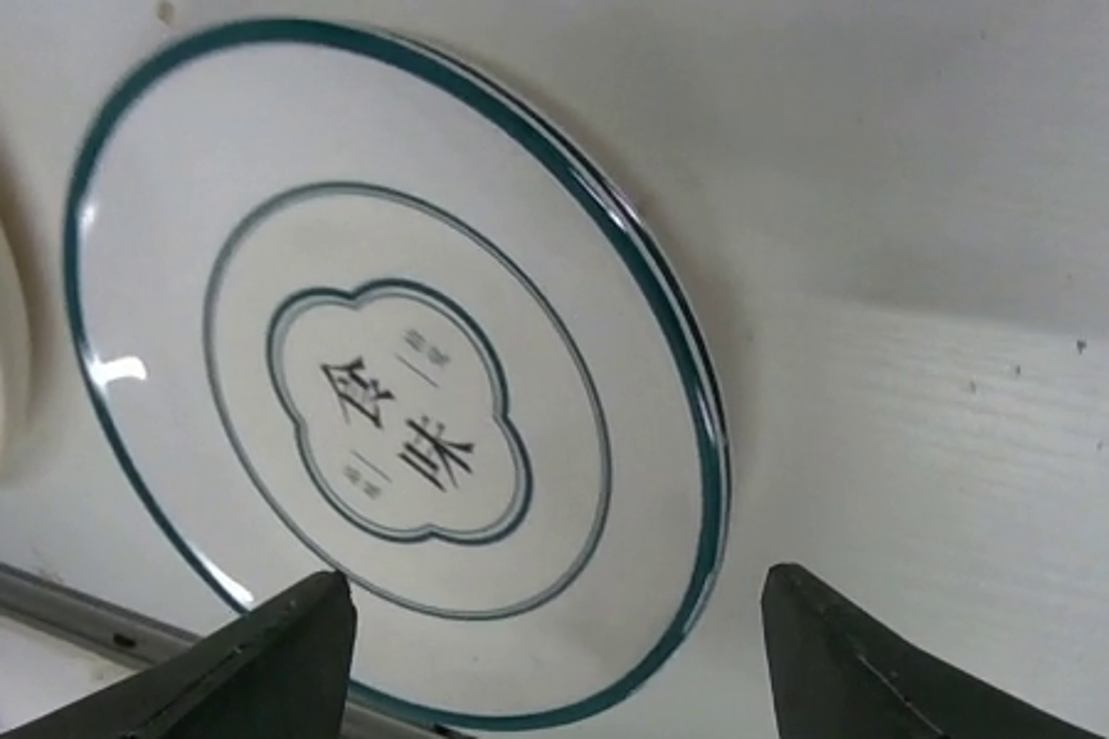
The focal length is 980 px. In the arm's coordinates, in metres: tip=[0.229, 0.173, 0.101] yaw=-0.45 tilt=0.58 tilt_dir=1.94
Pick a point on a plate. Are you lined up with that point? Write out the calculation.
Plate: pixel (393, 348)
Spot straight below the gripper: (698, 420)
Error right in the picture ≈ -0.076 m
Error up in the picture ≈ 0.003 m
Picture right, in the arm's axes = (cos(yaw), sin(yaw)) = (cos(-0.45), sin(-0.45)) = (0.900, -0.435)
Picture up, in the arm's axes = (-sin(yaw), cos(yaw)) = (0.435, 0.900)
Move = error right · picture right + error up · picture up = -0.076 · (0.900, -0.435) + 0.003 · (0.435, 0.900) = (-0.067, 0.036) m
New position = tip + move = (0.229, 0.173) + (-0.067, 0.036) = (0.162, 0.209) m
Length of the move = √((-0.067)² + 0.036²) = 0.076 m
Lined up (within 0.02 m)? 0.076 ≥ 0.02, so no
